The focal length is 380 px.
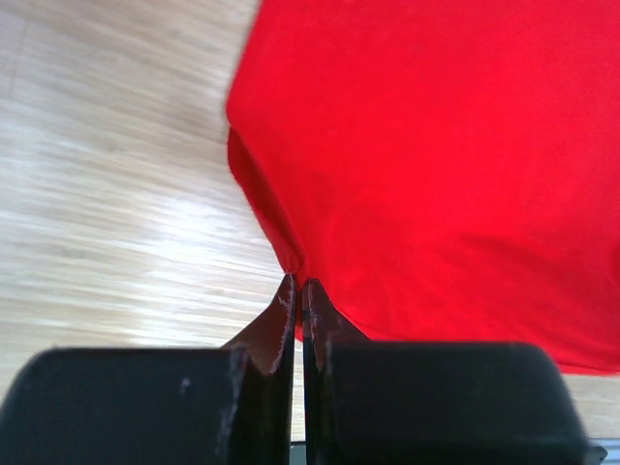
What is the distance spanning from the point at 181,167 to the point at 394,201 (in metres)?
0.150

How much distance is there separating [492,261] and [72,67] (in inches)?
12.88

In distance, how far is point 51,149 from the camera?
201 mm

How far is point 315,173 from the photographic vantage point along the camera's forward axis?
254 millimetres

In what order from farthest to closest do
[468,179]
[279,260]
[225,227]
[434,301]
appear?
[434,301] > [468,179] > [279,260] > [225,227]

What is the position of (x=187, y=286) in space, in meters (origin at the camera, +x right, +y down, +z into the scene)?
(-0.084, 0.035, 0.257)

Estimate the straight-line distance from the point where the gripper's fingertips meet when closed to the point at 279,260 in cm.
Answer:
12.2

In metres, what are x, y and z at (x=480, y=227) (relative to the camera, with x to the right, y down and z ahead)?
(0.139, -0.006, 0.310)

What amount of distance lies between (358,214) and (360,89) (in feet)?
0.279

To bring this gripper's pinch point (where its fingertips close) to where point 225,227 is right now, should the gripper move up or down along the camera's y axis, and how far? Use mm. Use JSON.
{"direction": "up", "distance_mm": 23}

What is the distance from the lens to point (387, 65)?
0.240 meters

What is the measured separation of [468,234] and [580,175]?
0.385ft

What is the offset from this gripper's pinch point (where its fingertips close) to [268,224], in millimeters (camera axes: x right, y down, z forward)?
(-25, -25, 106)

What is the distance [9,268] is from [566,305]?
45.1 cm

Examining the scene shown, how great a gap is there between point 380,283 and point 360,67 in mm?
158

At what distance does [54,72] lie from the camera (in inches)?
7.42

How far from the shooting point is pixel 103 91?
19.8 centimetres

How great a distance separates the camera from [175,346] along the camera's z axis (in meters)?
0.273

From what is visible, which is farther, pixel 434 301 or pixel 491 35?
pixel 434 301

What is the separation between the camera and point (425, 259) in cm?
30.6

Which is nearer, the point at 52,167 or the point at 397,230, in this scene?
the point at 52,167

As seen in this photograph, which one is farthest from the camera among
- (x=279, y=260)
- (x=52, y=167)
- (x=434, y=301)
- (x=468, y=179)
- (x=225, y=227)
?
(x=434, y=301)

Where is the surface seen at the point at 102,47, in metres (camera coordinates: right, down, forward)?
(-0.106, -0.095, 0.191)

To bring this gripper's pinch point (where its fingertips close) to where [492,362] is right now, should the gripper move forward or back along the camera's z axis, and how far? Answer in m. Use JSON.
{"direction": "back", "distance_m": 0.116}

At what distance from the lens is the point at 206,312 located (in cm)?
27.0

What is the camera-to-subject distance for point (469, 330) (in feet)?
1.121
